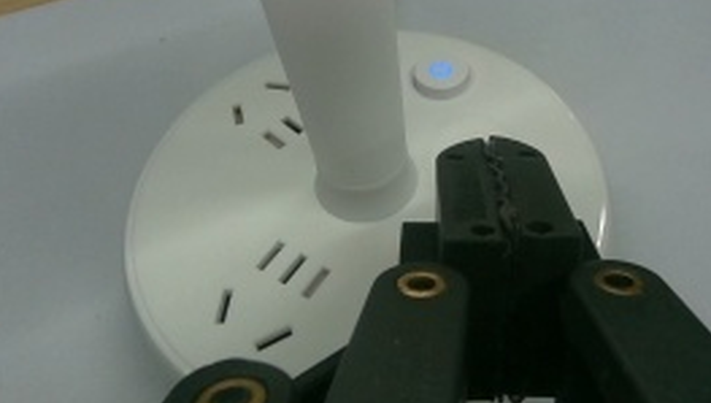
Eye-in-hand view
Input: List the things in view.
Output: Gripper, round base with sockets, post, lit button, plain surface
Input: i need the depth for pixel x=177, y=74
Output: About 21.9 centimeters from the camera.
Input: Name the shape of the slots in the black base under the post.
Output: The base is white; its slots are narrow rectangles.
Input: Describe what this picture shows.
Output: A black robotic gripper is positioned over a round white base with power socket slots, a white central post and a lit button.
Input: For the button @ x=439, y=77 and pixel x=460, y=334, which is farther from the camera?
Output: The button @ x=439, y=77, it's more distant.
